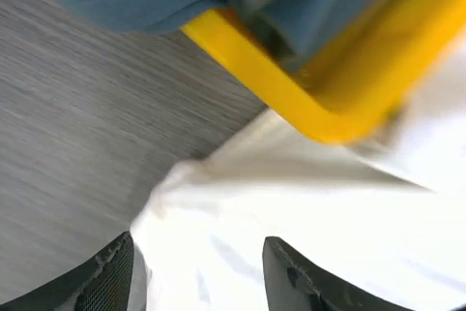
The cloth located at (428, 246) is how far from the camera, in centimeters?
21.3 centimeters

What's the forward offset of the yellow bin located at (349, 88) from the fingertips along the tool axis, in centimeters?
4.3 centimeters

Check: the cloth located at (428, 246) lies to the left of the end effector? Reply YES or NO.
NO

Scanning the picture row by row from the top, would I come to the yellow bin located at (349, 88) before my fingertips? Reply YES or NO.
YES

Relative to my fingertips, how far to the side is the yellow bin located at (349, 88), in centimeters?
5.7 centimeters right

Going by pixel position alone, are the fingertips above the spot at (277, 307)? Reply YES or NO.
YES

